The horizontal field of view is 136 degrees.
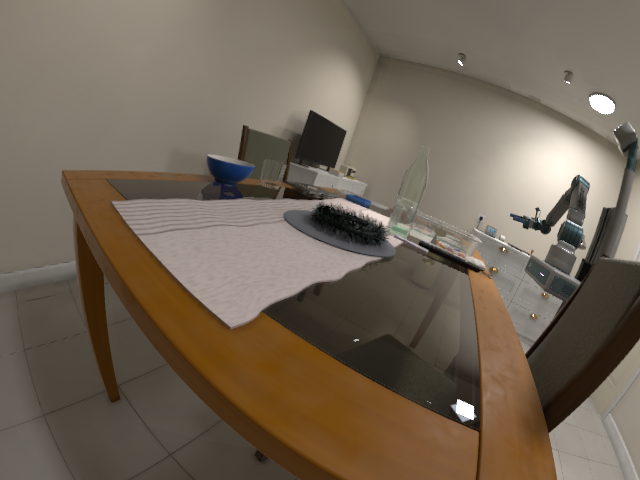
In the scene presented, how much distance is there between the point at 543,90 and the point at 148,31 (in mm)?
3322

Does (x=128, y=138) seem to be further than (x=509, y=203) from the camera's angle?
No

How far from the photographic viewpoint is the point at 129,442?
0.52 metres

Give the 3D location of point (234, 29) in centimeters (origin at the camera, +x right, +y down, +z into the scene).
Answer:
(-53.4, -131.4, 126.3)

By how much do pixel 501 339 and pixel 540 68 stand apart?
8.801 ft

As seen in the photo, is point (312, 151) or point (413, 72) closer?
point (312, 151)

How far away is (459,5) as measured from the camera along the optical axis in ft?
4.29

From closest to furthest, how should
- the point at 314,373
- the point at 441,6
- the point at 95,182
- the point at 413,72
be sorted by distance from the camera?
the point at 314,373, the point at 95,182, the point at 441,6, the point at 413,72

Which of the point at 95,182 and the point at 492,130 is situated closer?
the point at 95,182

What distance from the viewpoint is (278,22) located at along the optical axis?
1488mm

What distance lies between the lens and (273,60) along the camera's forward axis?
165.6cm

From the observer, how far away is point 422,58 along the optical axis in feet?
8.21

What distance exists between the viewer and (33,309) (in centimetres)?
71.1

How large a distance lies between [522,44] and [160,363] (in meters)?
3.17

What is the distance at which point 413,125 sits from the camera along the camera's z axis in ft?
9.29

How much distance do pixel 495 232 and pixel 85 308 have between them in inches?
116.87

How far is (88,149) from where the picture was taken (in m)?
0.92

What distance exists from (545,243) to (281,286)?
319.7cm

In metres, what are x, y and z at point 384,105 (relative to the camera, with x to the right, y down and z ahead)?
(0.790, -1.648, 2.957)

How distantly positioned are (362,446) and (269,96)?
6.924 feet

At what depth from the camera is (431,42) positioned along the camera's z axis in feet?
6.78

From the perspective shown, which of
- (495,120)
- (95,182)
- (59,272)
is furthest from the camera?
(495,120)

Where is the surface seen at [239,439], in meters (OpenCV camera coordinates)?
(-0.275, 0.681, 0.715)
